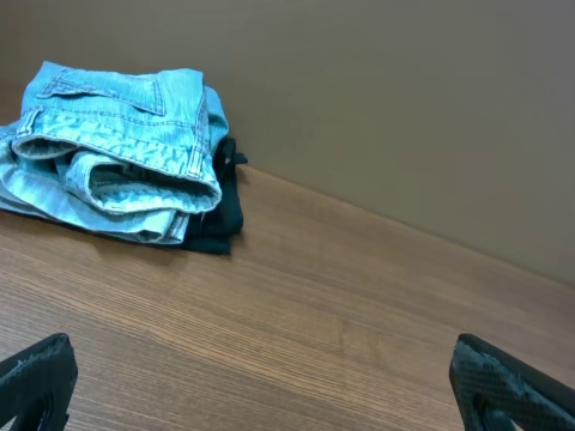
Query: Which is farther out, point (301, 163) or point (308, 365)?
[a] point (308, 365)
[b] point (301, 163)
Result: b
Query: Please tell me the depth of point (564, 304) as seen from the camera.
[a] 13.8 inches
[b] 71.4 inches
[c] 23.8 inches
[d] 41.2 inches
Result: c
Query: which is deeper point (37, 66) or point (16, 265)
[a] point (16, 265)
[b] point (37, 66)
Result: b
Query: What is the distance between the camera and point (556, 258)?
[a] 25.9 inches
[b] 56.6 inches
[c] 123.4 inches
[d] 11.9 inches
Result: a
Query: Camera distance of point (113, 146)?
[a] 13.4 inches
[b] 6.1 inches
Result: a
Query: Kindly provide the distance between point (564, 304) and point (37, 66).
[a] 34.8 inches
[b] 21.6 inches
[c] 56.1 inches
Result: a
